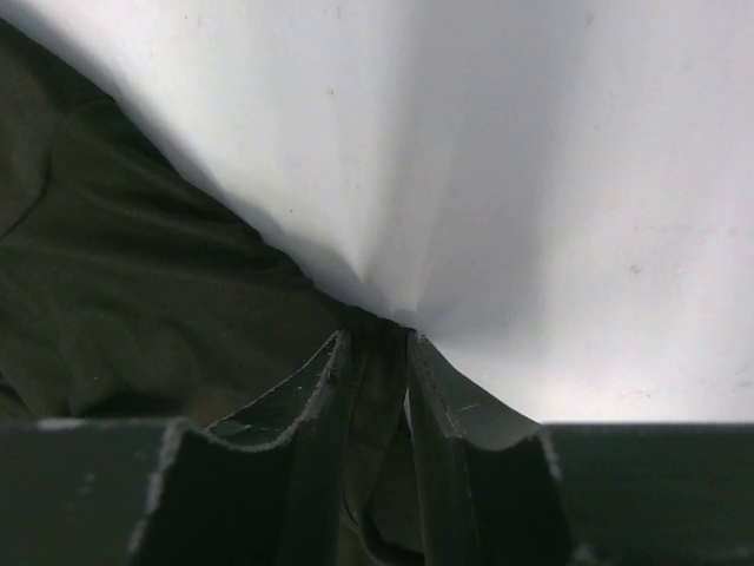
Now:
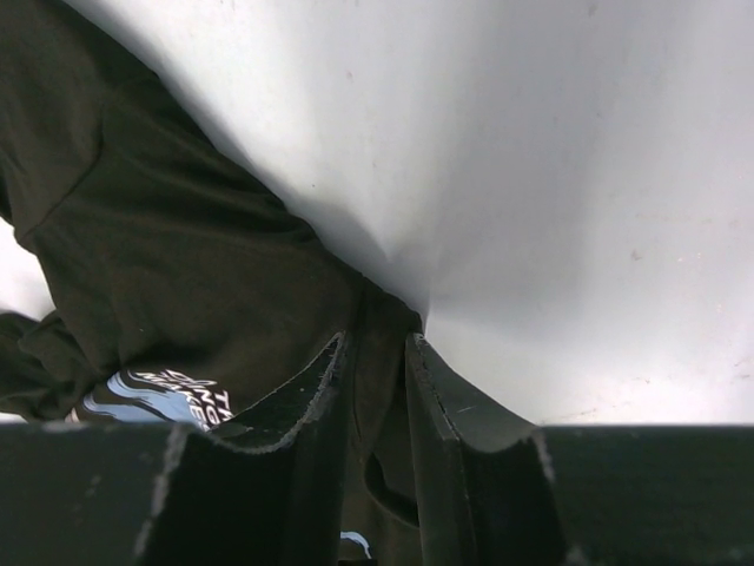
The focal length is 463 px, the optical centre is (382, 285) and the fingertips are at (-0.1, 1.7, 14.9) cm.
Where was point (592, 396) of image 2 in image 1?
[590, 412]
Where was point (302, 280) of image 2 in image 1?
[283, 314]
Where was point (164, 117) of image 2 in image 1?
[124, 144]
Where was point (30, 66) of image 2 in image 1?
out of view
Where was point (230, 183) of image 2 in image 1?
[200, 214]
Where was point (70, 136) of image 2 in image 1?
[11, 168]
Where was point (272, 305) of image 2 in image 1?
[249, 343]
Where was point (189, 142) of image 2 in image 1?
[152, 170]
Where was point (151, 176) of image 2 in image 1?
[107, 209]
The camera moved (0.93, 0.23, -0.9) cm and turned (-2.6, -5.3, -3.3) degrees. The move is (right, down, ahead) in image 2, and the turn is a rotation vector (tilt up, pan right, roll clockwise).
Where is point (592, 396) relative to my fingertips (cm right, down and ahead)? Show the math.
In image 1: (590, 412)
Lens distortion: small
Corrected for the turn = (590, 412) rotated by (2.6, 5.3, 3.3) degrees = (633, 408)
Shift in x = 633 - 592 = 41 px
Pixels from centre = 633 - 382 = 251 px
Depth = (focal length · move right - pixels from centre · move ahead) / shift = (463 · 0.93 - 251 · (-0.9)) / 41 = (430.59 - (-225.9)) / 41 = 656.49 / 41 = 16.0 cm
Right of the camera = (x - centre x) · depth / focal length = (592 - 382) · 16.0 / 463 = 7.3 cm
Down from the camera = (y - centre y) · depth / focal length = (396 - 285) · 16.0 / 463 = 3.8 cm
From the fingertips = (right, down, depth) - fingertips = (7.3, 3.8, 16.0) - (-0.1, 1.7, 14.9) = (7.4, 2.1, 1.1) cm
Would closing now pinch that exact spot? no
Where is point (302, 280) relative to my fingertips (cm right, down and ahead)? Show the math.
In image 1: (283, 314)
Lens distortion: small
Corrected for the turn = (283, 314) rotated by (2.6, 5.3, 3.3) degrees = (326, 288)
Shift in x = 326 - 302 = 24 px
Pixels from centre = 326 - 382 = -56 px
Depth = (focal length · move right - pixels from centre · move ahead) / shift = (463 · 0.93 - (-56) · (-0.9)) / 24 = (430.59 - 50.4) / 24 = 380.19 / 24 = 15.8 cm
Right of the camera = (x - centre x) · depth / focal length = (302 - 382) · 15.8 / 463 = -2.7 cm
Down from the camera = (y - centre y) · depth / focal length = (280 - 285) · 15.8 / 463 = -0.2 cm
From the fingertips = (right, down, depth) - fingertips = (-2.7, -0.2, 15.8) - (-0.1, 1.7, 14.9) = (-2.6, -1.9, 0.9) cm
Would closing now pinch that exact spot? no
